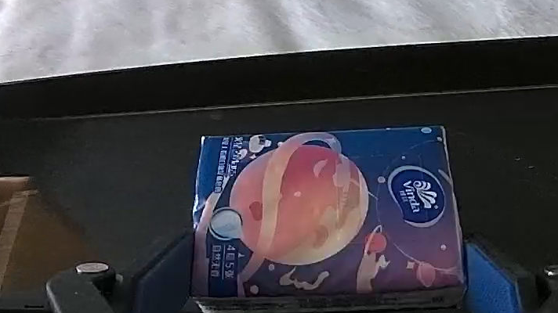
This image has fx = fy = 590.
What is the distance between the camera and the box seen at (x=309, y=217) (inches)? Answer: 4.8 in
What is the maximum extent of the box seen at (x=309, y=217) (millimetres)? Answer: 57 mm
